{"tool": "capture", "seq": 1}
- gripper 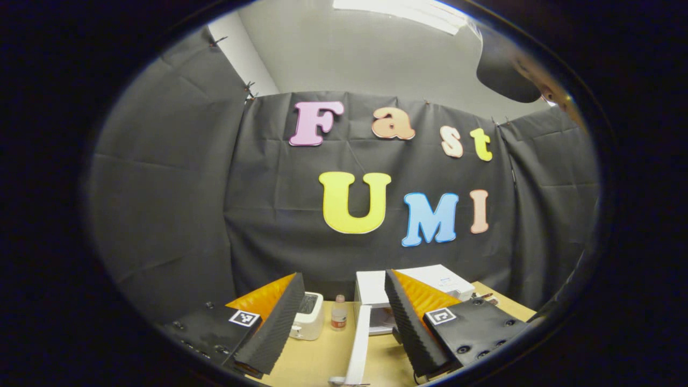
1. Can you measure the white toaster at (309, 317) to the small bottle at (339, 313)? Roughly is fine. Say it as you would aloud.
Twelve centimetres
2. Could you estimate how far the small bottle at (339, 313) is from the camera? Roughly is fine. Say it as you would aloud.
Forty-nine centimetres
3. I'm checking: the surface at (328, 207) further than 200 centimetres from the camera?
No
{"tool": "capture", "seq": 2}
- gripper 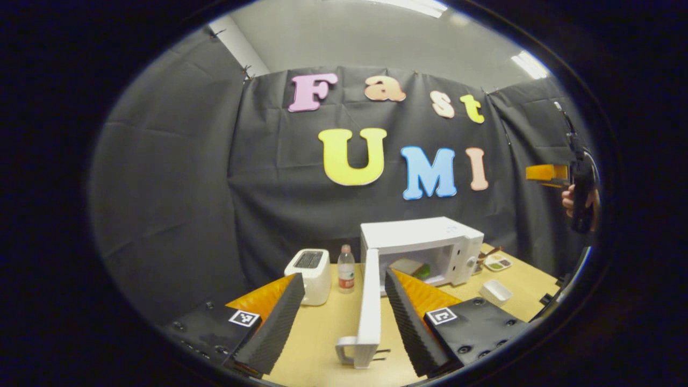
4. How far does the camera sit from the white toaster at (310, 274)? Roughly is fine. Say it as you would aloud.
Forty-seven centimetres
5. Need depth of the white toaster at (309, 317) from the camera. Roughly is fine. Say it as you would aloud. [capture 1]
Forty-four centimetres
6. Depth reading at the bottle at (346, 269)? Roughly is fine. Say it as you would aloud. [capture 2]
Fifty-six centimetres
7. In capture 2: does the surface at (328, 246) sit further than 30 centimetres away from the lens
Yes
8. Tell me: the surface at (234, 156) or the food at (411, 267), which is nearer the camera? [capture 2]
The food at (411, 267)
